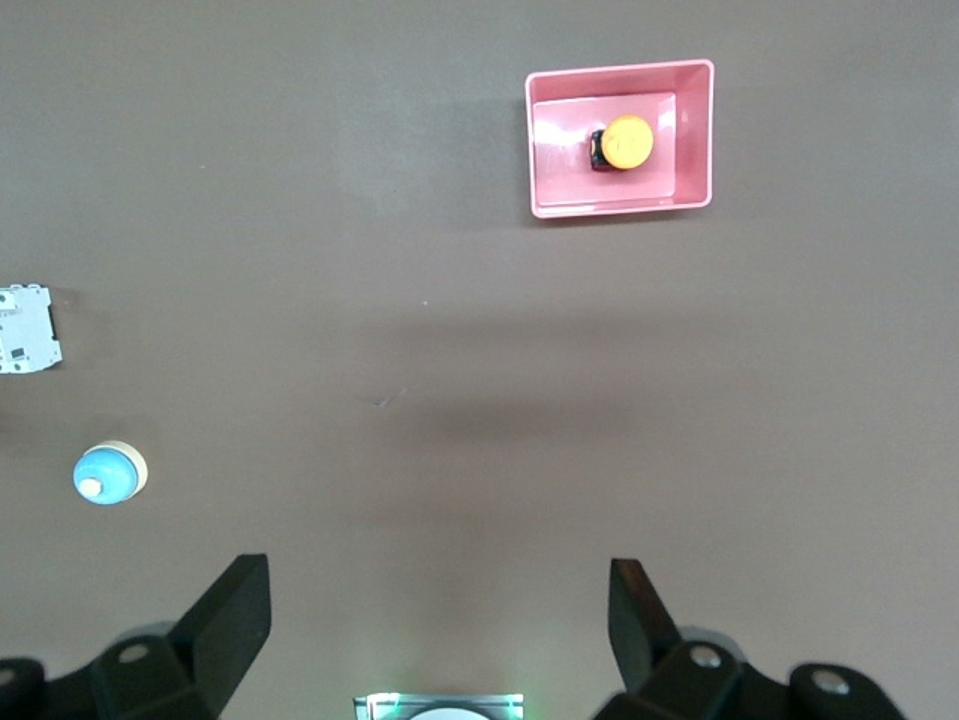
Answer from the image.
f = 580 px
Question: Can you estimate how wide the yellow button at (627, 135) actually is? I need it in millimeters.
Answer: ~39 mm

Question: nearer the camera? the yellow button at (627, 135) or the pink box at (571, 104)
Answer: the yellow button

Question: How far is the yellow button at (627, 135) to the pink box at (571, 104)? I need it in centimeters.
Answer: ~9.4 cm

